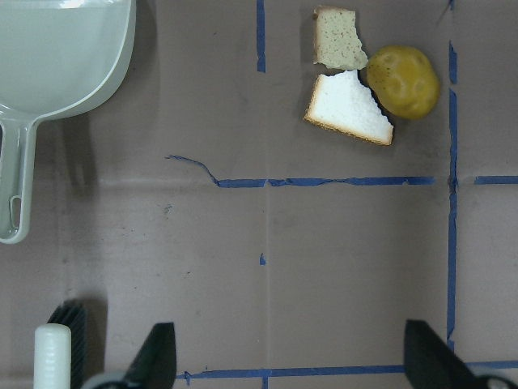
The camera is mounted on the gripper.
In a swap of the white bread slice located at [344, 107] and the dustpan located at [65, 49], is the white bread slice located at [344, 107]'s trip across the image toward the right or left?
Left
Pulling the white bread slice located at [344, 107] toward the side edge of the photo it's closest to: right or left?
Right
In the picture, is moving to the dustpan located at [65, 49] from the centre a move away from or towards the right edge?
Away from
